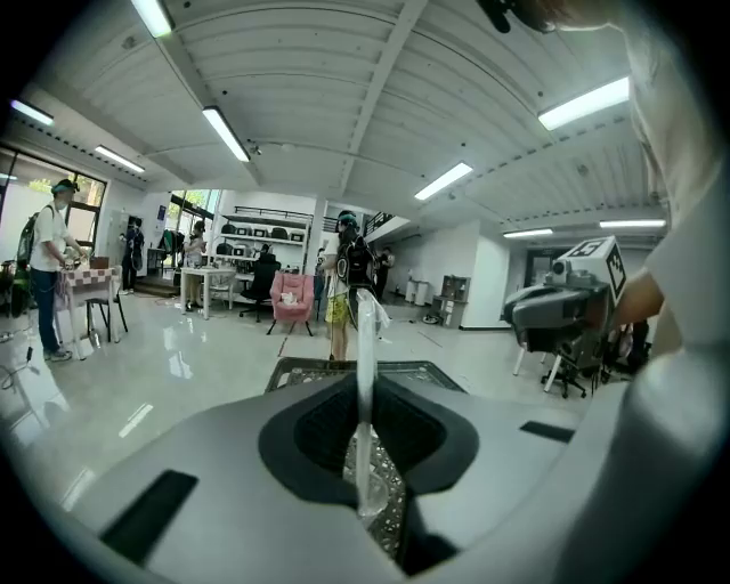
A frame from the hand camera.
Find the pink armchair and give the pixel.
(292,302)
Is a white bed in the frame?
no
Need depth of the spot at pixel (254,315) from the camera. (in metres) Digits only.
2.85
